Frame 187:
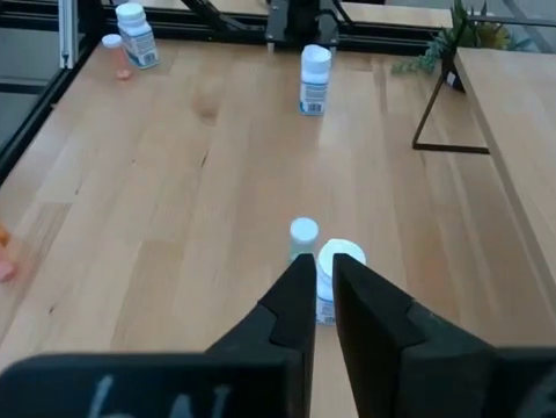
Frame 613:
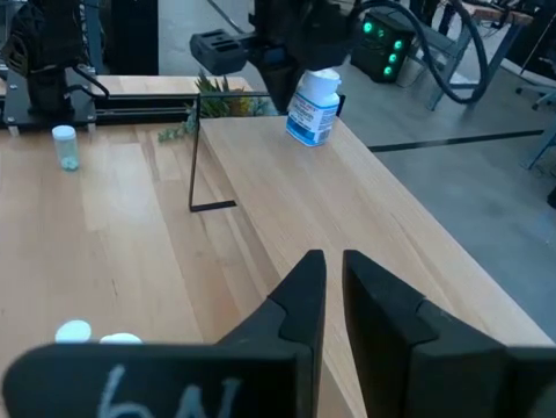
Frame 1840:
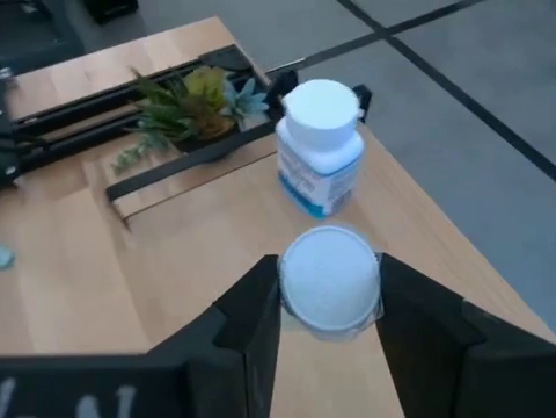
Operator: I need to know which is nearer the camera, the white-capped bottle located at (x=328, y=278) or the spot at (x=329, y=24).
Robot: white-capped bottle located at (x=328, y=278)
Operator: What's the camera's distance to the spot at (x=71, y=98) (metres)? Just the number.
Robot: 0.535
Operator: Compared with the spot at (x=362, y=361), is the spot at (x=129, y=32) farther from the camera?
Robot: Yes
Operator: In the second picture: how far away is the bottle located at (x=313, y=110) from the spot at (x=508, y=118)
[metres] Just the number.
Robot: 3.962
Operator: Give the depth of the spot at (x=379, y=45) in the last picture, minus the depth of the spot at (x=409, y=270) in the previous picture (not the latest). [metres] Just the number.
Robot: 1.639
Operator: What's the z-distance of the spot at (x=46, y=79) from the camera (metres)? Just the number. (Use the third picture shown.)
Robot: 0.556
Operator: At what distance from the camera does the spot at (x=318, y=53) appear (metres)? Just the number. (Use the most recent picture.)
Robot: 1.922
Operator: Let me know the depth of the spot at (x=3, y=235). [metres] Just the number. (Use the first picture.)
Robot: 0.404
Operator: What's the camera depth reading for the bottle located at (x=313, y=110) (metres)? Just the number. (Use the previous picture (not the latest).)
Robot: 0.429
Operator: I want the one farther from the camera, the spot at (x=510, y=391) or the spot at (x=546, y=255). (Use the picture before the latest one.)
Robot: spot at (x=546, y=255)
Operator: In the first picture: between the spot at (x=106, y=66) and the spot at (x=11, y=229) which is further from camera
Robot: spot at (x=106, y=66)
